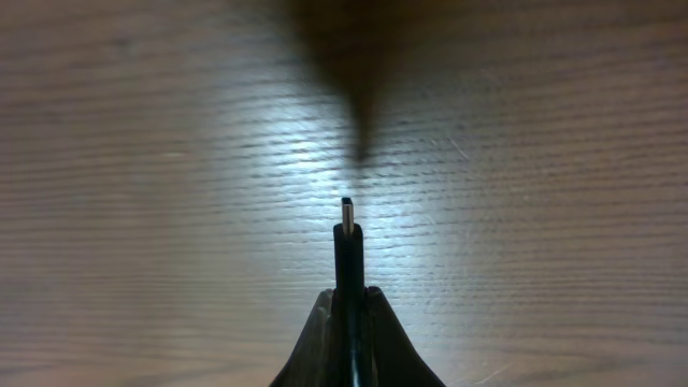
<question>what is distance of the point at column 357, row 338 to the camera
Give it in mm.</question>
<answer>around 83 mm</answer>
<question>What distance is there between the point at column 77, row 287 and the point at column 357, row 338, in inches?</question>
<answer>around 5.6 in</answer>
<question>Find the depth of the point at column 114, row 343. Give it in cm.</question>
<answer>around 18.1 cm</answer>
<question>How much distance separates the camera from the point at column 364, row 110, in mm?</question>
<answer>around 103 mm</answer>
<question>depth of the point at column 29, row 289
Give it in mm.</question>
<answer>around 159 mm</answer>
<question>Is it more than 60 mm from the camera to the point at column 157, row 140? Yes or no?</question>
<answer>yes</answer>
